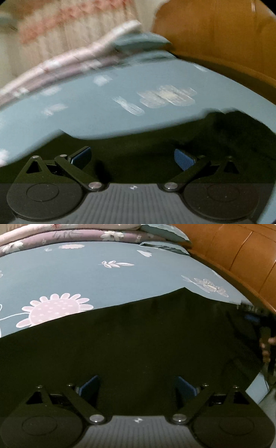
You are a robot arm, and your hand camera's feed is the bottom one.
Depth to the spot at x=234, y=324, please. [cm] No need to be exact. It's 30 centimeters away.
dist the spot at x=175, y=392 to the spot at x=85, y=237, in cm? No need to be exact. ~103 centimeters
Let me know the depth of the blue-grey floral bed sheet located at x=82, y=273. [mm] The camera is 346 millimeters from the blue-grey floral bed sheet located at x=82, y=273.
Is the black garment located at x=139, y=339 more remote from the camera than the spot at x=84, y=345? yes
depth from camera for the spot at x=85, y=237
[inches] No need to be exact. Its depth is about 29 inches.
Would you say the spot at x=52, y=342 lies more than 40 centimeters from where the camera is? no
